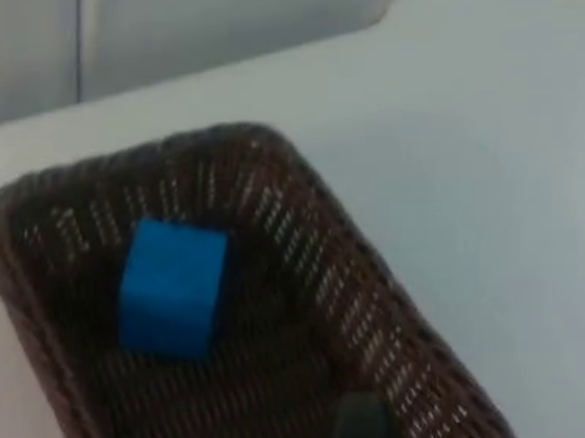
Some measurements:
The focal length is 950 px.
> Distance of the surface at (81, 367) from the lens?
51.6 centimetres.
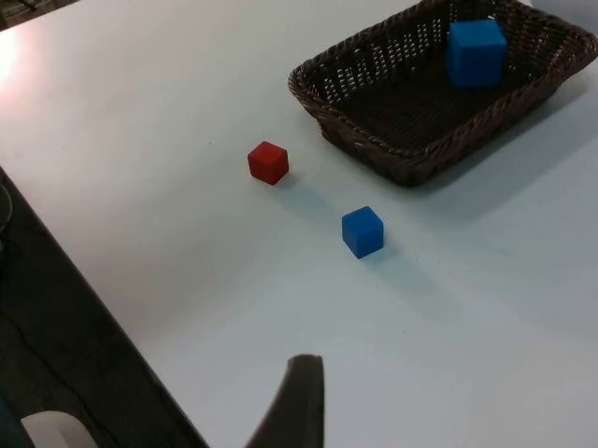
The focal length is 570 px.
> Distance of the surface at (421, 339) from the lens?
44.8 centimetres.
